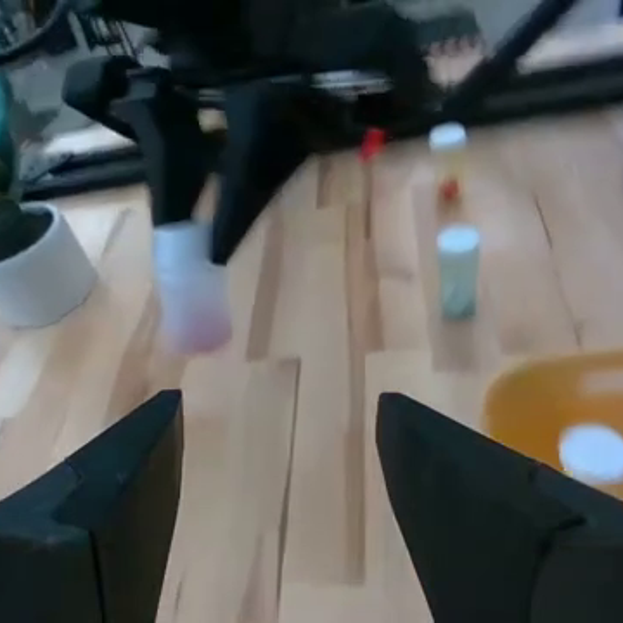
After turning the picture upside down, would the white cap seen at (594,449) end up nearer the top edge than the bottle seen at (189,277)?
Yes.
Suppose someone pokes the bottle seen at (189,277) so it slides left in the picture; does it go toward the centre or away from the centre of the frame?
Away from the centre.
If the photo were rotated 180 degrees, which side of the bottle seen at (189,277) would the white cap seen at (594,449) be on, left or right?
Left.
